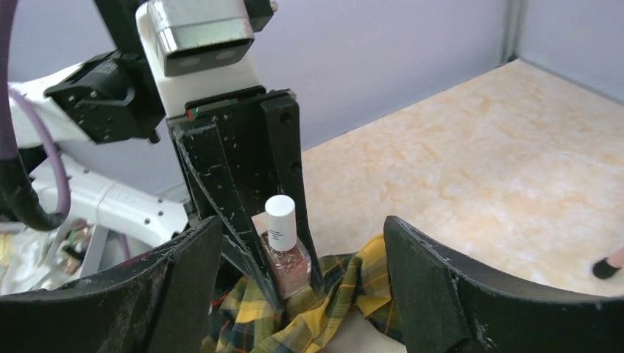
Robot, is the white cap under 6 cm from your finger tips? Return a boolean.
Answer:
true
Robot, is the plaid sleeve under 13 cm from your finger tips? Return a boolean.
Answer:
false
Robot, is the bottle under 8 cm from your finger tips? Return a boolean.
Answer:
true
